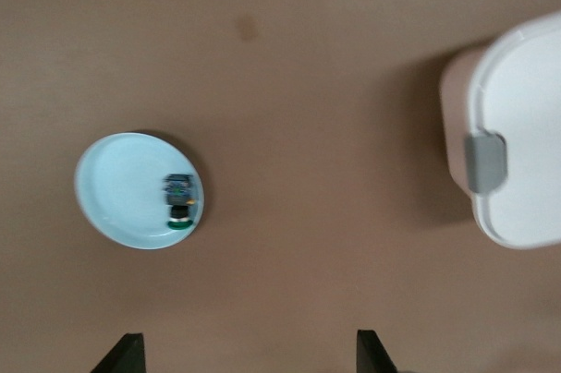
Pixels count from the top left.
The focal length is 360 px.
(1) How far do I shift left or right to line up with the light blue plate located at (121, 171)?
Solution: Left: 21.9 centimetres
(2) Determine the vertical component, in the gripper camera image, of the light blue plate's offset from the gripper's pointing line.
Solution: Up: 7.6 centimetres
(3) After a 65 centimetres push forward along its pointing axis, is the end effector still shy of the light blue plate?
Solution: No
